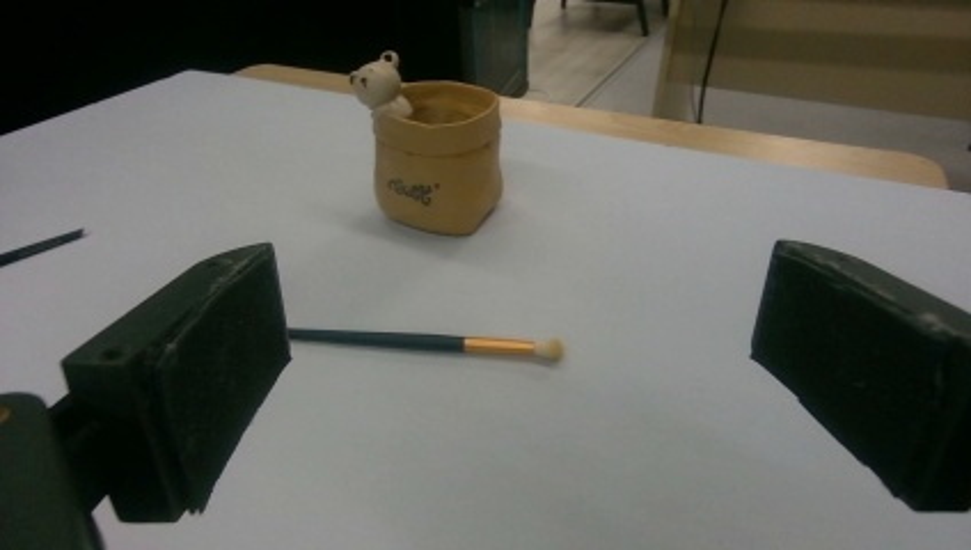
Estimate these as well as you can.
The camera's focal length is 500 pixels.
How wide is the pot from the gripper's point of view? About 7.5 cm
